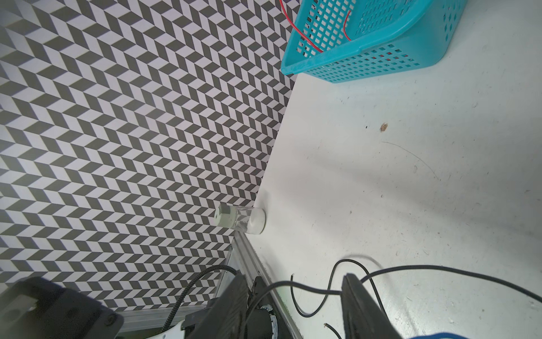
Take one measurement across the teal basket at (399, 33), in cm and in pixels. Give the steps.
Real size ≈ 27.3 cm
Edges: (288, 41), (450, 41)
Size in the image = 450 - 288 = 162 px
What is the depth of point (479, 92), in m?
0.191
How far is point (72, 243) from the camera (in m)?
0.451
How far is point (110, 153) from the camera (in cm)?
43.6
